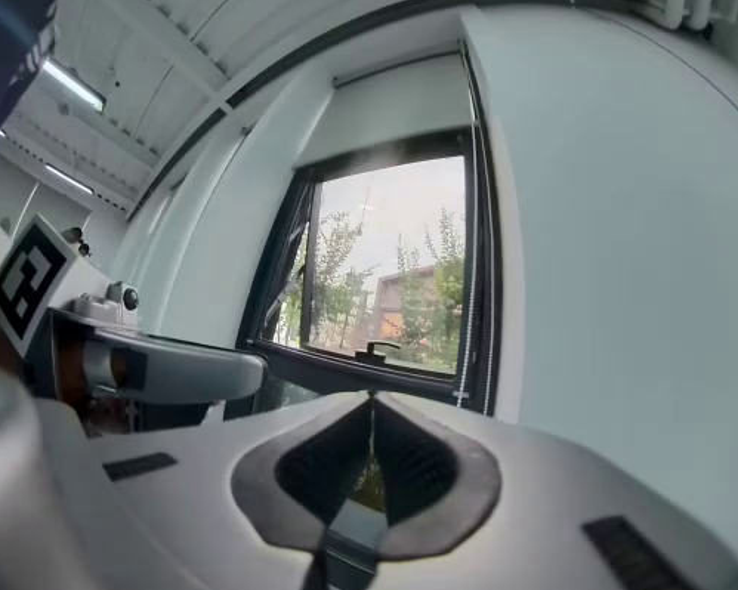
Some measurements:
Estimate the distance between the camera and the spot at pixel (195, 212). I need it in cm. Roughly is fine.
Roughly 121 cm.
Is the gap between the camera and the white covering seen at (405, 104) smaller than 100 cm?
Yes.
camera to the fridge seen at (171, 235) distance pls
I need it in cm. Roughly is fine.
I can't spot any fridge.
